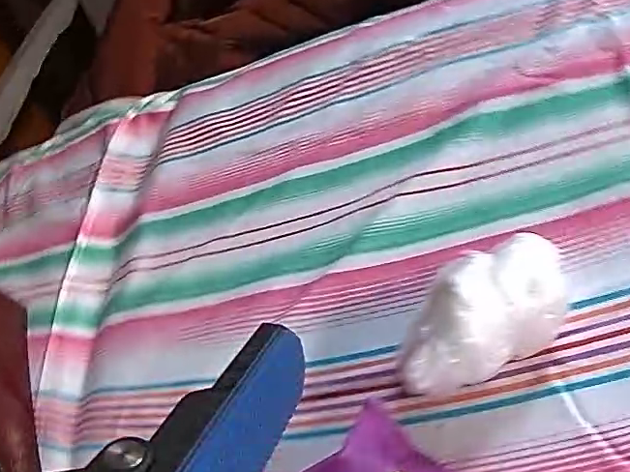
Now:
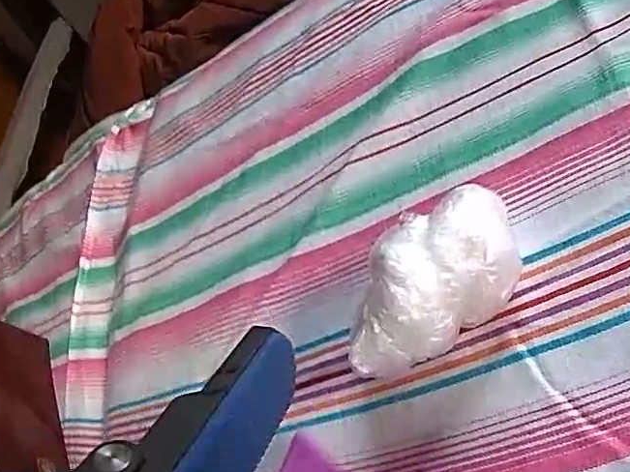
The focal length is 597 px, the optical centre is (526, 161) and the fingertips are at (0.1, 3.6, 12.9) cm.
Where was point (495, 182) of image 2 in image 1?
[546, 234]
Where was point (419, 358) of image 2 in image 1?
[470, 380]
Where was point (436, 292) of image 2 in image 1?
[500, 322]
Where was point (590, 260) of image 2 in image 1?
[628, 314]
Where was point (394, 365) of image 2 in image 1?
[449, 383]
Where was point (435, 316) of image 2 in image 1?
[496, 344]
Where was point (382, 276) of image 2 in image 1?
[450, 300]
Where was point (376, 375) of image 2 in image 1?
[428, 392]
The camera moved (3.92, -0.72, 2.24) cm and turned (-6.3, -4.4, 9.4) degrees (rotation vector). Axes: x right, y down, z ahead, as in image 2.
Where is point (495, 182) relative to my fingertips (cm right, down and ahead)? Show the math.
In image 1: (546, 234)
Lens distortion: small
Corrected for the turn = (546, 234) rotated by (6.3, 4.4, -9.4) degrees = (598, 161)
Parallax in x = 598 − 495 = 103 px
Pixels from centre = 598 − 526 = 72 px
Depth = (focal length × move right − pixels from centre × move ahead) ÷ parallax = (597 × 3.92 − 72 × 2.24) ÷ 103 = (2340.24 − 161.28) ÷ 103 = 2178.96 ÷ 103 = 21.2 cm
Right of the camera = (x − centre x) × depth ÷ focal length = (495 − 526) × 21.2 ÷ 597 = -1.1 cm
Down from the camera = (y − centre y) × depth ÷ focal length = (182 − 161) × 21.2 ÷ 597 = 0.7 cm
Offset = (right, down, depth) − fingertips = (-1.1, 0.7, 21.2) − (0.1, 3.6, 12.9) = (-1.2, -2.9, 8.3) cm
Between the fingers? no
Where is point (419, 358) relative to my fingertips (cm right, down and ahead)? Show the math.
In image 1: (470, 380)
Lens distortion: small
Corrected for the turn = (470, 380) rotated by (6.3, 4.4, -9.4) degrees = (547, 310)
Parallax in x = 547 − 419 = 128 px
Pixels from centre = 547 − 526 = 21 px
Depth = (focal length × move right − pixels from centre × move ahead) ÷ parallax = (597 × 3.92 − 21 × 2.24) ÷ 128 = (2340.24 − 47.04) ÷ 128 = 2293.2 ÷ 128 = 17.9 cm
Right of the camera ≈ -3.4 cm
Down from the camera ≈ 6.2 cm
Offset = (right, down, depth) − fingertips = (-3.4, 6.2, 17.9) − (0.1, 3.6, 12.9) = (-3.5, 2.6, 5.0) cm
Between the fingers? no
